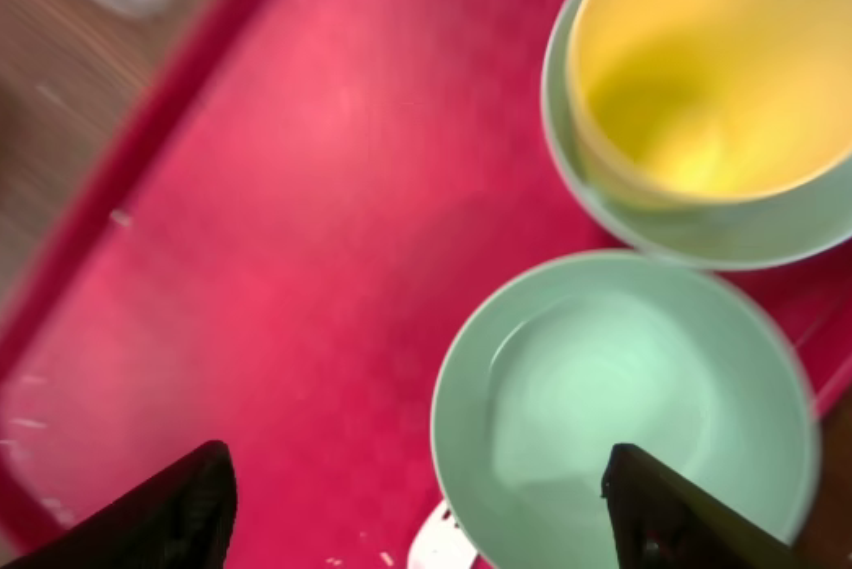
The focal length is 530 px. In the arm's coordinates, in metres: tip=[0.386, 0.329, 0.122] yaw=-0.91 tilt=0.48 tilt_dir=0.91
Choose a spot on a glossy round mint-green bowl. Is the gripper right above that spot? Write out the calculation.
Glossy round mint-green bowl: at (619, 414)
Spot straight below the gripper: (453, 382)
Offset right in the picture ~ 0.066 m
Offset up in the picture ~ -0.018 m
Picture right, in the arm's axes = (cos(yaw), sin(yaw)) = (cos(-0.91), sin(-0.91)) = (0.614, -0.790)
Picture up, in the arm's axes = (-sin(yaw), cos(yaw)) = (0.790, 0.614)
Move = offset right * picture right + offset up * picture up = 0.066 * (0.614, -0.790) + (-0.018) * (0.790, 0.614) = (0.026, -0.063) m
New position = tip + move = (0.386, 0.329) + (0.026, -0.063) = (0.412, 0.266) m
Length of the move = sqrt(0.026**2 + (-0.063)**2) = 0.068 m
Lined up (within 0.02 m)? 0.068 >= 0.02, so no
